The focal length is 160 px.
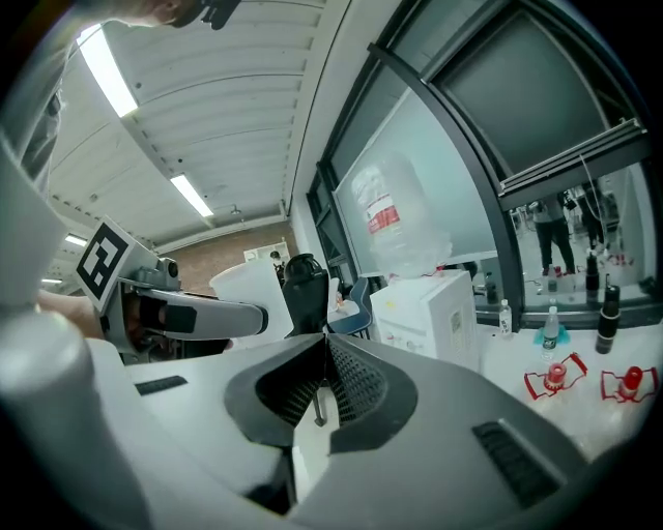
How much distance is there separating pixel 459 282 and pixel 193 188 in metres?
2.730

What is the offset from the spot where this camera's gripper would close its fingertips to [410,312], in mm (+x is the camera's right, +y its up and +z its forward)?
(255, -101, 328)

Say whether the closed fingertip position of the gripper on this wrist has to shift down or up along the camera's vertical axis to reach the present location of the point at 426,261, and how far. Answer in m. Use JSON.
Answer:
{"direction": "up", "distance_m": 0.055}

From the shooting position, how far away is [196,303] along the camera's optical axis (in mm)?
81

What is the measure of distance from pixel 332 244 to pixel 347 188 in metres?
1.213

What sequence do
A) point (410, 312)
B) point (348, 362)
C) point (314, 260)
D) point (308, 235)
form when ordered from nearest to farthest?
point (348, 362) → point (410, 312) → point (314, 260) → point (308, 235)

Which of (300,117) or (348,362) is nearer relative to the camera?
(348,362)

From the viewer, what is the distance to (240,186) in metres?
2.486

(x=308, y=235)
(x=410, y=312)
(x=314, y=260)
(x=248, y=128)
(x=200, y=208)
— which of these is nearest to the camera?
(x=410, y=312)

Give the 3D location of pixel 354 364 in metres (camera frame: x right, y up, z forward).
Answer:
(0.013, -0.054, 0.072)

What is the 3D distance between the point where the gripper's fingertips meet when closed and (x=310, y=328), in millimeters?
922

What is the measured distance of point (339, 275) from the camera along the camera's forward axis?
2835mm

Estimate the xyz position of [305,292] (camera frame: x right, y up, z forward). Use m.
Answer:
(-0.148, -0.186, 0.935)

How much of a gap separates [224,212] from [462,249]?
12.816 feet

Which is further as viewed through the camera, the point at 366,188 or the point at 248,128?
the point at 248,128

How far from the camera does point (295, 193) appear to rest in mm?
3045

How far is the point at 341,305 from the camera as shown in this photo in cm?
235.3

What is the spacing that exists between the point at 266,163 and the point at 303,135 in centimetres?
84.9

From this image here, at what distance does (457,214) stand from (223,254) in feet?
13.438

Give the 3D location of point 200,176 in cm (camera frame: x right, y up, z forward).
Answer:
(-196.6, 130.5, 180.6)

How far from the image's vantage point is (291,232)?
12.415ft

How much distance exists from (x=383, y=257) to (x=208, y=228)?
4074mm

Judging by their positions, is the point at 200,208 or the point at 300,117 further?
the point at 200,208

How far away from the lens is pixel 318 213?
3021 millimetres

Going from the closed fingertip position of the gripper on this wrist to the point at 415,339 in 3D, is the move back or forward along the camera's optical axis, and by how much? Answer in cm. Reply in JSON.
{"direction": "forward", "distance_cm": 32.9}

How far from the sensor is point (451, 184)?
2.467 feet

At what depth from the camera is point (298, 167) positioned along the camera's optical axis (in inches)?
89.49
